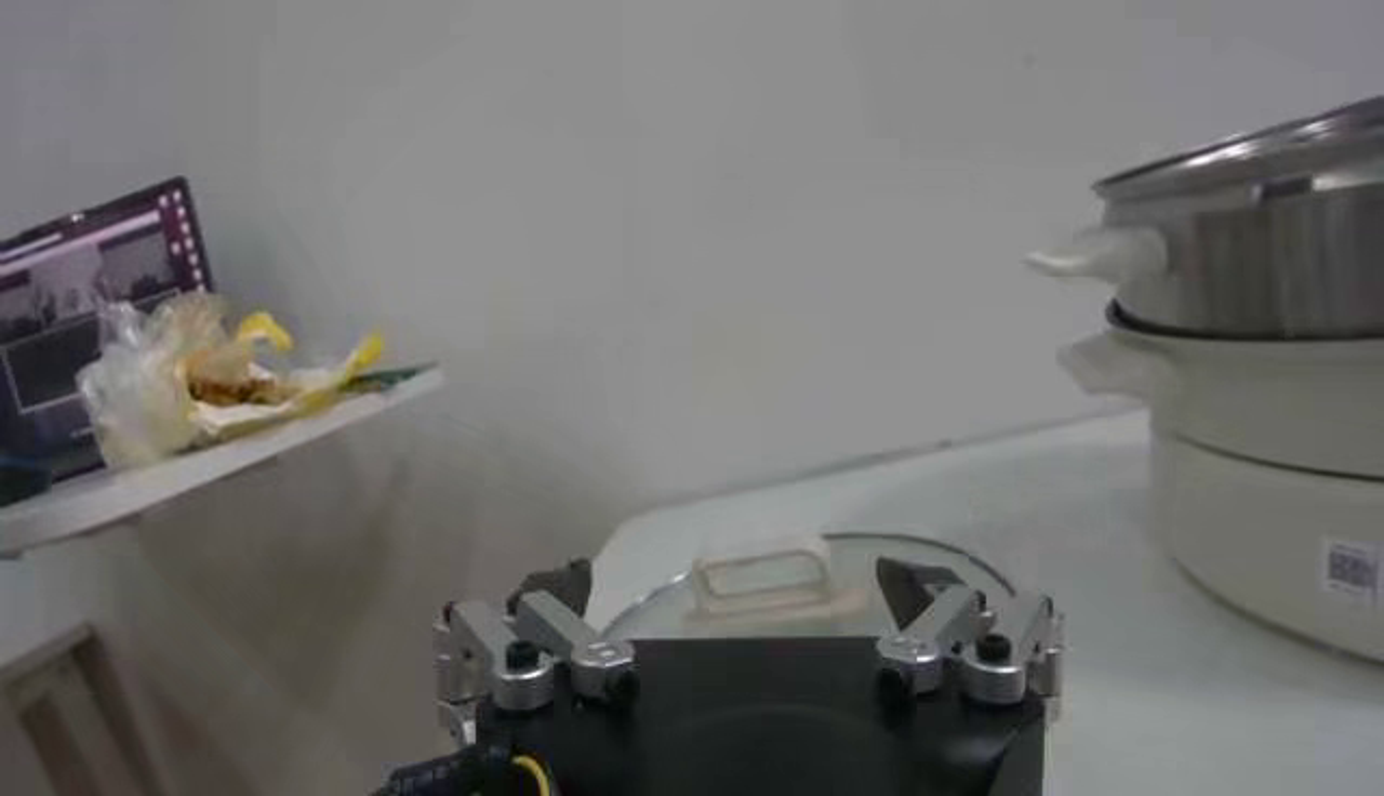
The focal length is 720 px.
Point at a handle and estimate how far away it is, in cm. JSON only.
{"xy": [1112, 251], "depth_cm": 33.5}
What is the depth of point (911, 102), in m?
0.630
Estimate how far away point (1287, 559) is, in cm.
30.9
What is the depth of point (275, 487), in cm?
91.0
